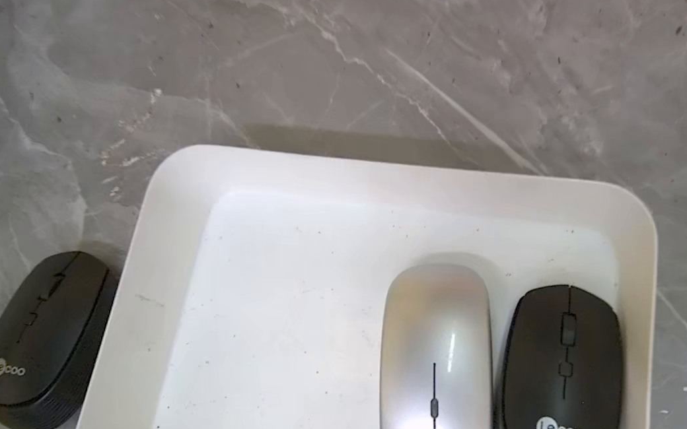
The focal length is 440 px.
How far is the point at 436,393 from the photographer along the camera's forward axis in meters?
0.208

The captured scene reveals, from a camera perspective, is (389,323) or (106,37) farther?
(106,37)

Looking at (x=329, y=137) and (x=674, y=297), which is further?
(x=329, y=137)

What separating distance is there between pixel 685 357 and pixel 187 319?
28.7cm

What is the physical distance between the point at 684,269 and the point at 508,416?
12.4 cm

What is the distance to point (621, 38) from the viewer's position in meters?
0.266

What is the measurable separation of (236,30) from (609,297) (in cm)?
30.4

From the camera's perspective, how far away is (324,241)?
284 mm

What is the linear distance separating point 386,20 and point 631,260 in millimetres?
221

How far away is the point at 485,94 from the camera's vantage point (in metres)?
0.284

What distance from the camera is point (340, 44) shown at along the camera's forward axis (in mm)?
329

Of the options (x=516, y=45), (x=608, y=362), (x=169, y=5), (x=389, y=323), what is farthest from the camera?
(x=169, y=5)

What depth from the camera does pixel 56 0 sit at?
1.350 feet

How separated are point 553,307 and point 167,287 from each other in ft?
0.732

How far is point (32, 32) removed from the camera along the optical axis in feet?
1.337

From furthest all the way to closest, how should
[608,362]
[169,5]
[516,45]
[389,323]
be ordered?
[169,5] → [516,45] → [389,323] → [608,362]

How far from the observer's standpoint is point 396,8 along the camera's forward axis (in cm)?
32.5

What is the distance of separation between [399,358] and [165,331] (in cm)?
14.9

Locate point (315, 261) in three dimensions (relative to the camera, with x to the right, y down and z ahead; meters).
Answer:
(-0.015, 0.028, 0.282)

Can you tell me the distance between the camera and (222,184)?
0.311 m

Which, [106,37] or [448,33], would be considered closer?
[448,33]

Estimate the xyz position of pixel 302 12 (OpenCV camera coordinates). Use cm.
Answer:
(-2.5, -13.3, 34.7)

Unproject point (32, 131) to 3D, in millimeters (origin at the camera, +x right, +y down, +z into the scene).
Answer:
(-213, -52, 376)
